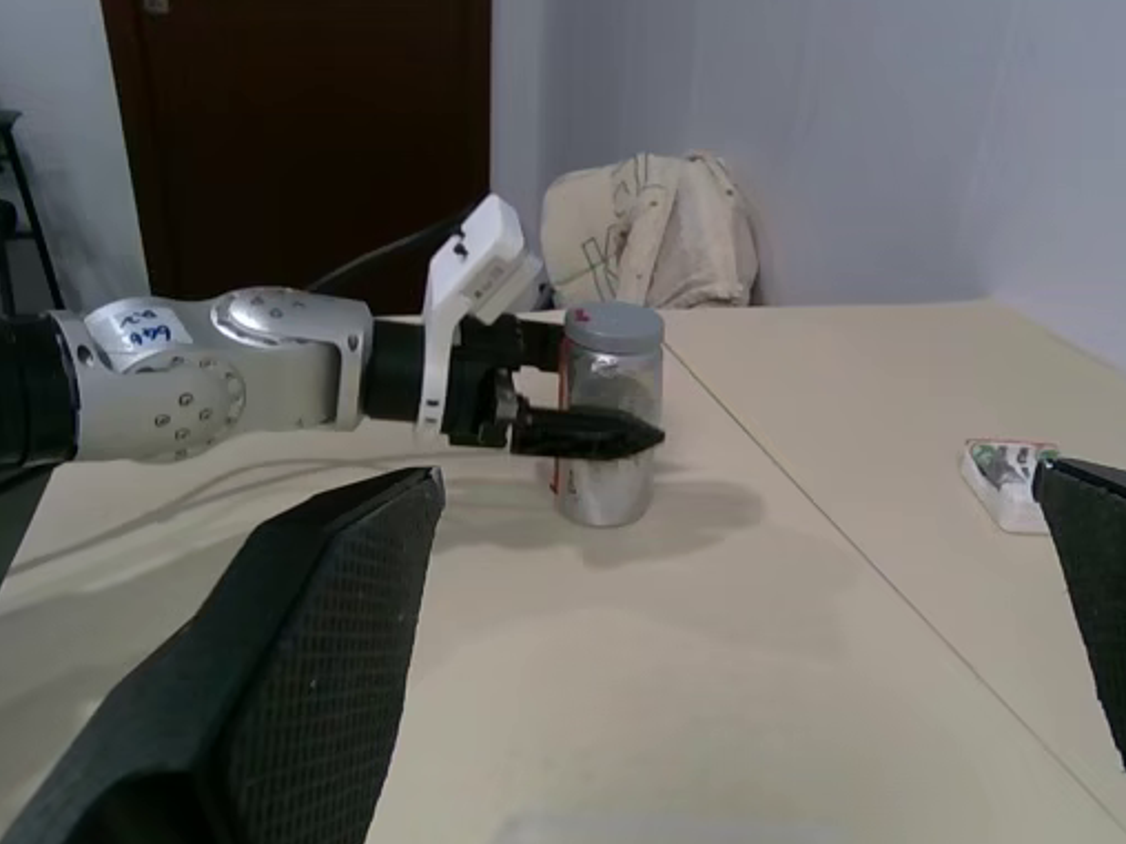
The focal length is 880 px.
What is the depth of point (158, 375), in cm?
32.3
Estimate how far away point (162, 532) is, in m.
0.406
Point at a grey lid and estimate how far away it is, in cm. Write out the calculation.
Pixel: (597, 326)
Edges: (566, 327), (663, 327)
Size in pixels = 663 - 566 = 97 px
True size ≈ 5.1 cm
Distance from the camera = focal length * true size / size in pixels = 880 * 5.1 / 97 = 46.3 cm
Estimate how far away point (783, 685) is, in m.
0.374
